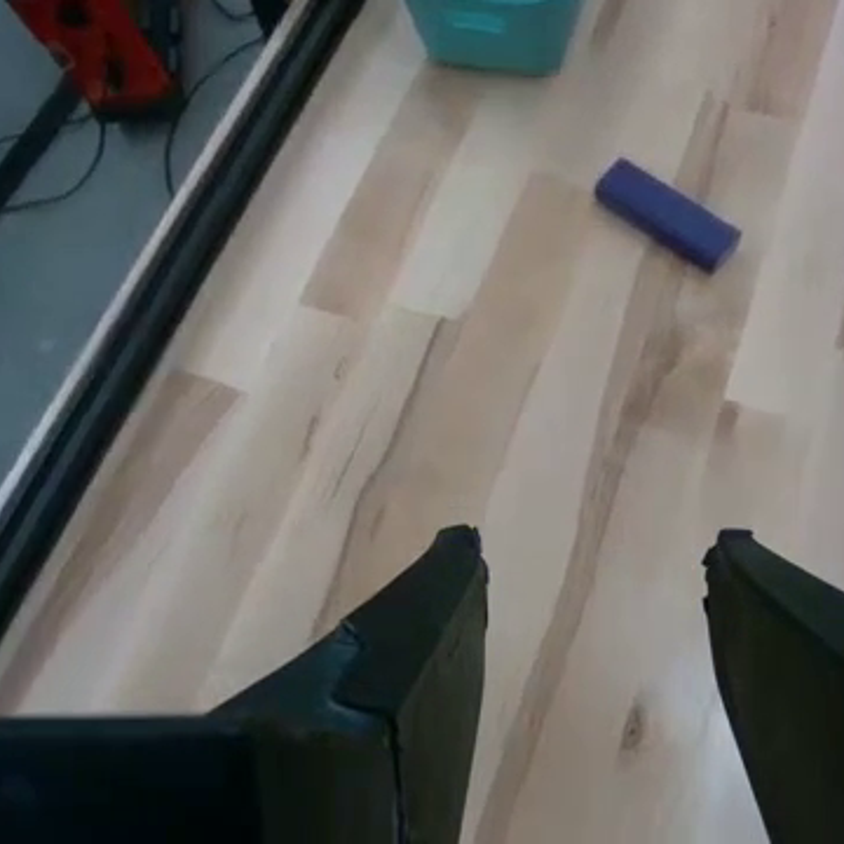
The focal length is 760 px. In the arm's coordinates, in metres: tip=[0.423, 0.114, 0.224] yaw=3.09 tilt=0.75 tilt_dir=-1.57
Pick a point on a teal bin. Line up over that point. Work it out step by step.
Teal bin: pixel (493, 45)
Spot straight below the gripper: (584, 688)
Gap right in the image ≈ -0.040 m
Gap up in the image ≈ 0.330 m
Image right, in the arm's axes = (cos(yaw), sin(yaw)) = (cos(3.09), sin(3.09)) = (-0.999, 0.052)
Image up, in the arm's axes = (-sin(yaw), cos(yaw)) = (-0.052, -0.999)
Move = gap right * image right + gap up * image up = -0.040 * (-0.999, 0.052) + 0.330 * (-0.052, -0.999) = (0.023, -0.332) m
Goal = tip + move = (0.423, 0.114) + (0.023, -0.332) = (0.446, -0.218) m
Length of the move = sqrt(0.023^2 + (-0.332)^2) = 0.333 m
Already lined up (within 0.02 m)? 0.333 >= 0.02, so no
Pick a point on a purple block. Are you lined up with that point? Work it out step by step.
Purple block: pixel (676, 221)
Spot straight below the gripper: (584, 688)
Gap right in the image ≈ 0.053 m
Gap up in the image ≈ 0.220 m
Image right, in the arm's axes = (cos(yaw), sin(yaw)) = (cos(3.09), sin(3.09)) = (-0.999, 0.052)
Image up, in the arm's axes = (-sin(yaw), cos(yaw)) = (-0.052, -0.999)
Move = gap right * image right + gap up * image up = 0.053 * (-0.999, 0.052) + 0.220 * (-0.052, -0.999) = (-0.064, -0.217) m
Goal = tip + move = (0.423, 0.114) + (-0.064, -0.217) = (0.359, -0.103) m
Length of the move = sqrt((-0.064)^2 + (-0.217)^2) = 0.226 m
Lined up (within 0.02 m)? 0.226 >= 0.02, so no
